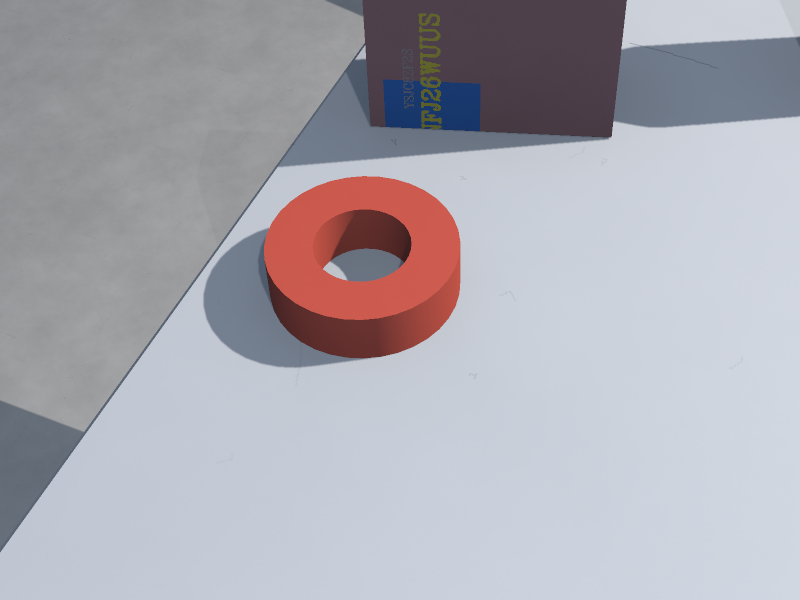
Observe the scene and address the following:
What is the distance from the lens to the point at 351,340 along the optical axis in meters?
0.44

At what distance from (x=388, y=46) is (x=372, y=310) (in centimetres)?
10.6

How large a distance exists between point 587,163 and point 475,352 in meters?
0.10

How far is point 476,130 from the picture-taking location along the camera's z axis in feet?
1.67

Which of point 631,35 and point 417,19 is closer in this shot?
point 417,19

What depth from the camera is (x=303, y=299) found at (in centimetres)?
43.4

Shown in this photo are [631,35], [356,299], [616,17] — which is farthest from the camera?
[631,35]

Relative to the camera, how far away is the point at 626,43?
0.54 meters

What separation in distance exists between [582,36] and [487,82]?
3.9 centimetres

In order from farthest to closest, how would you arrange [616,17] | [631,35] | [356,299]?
[631,35] → [616,17] → [356,299]

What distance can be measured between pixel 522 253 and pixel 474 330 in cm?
3.8

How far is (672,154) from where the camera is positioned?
0.50 metres

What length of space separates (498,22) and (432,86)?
1.47 inches

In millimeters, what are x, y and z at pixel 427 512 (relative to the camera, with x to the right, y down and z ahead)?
(8, 62, 404)

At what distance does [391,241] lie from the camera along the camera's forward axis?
467mm

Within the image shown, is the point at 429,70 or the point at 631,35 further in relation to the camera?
the point at 631,35

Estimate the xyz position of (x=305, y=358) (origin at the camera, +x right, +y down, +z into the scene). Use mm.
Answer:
(-30, 19, 443)

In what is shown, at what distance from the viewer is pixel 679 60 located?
53.3 cm

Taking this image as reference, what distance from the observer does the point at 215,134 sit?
1.85 metres

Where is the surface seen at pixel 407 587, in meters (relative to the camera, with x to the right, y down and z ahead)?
(0.002, 0.080, 0.388)

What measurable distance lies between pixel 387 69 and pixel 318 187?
55mm

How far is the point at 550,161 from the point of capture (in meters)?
0.50
